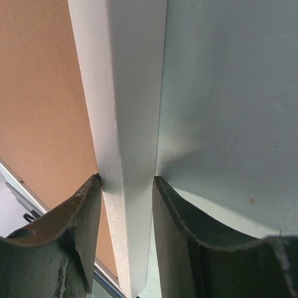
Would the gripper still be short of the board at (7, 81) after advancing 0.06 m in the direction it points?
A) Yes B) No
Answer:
A
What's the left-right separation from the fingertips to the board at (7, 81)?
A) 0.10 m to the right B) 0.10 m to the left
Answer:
B
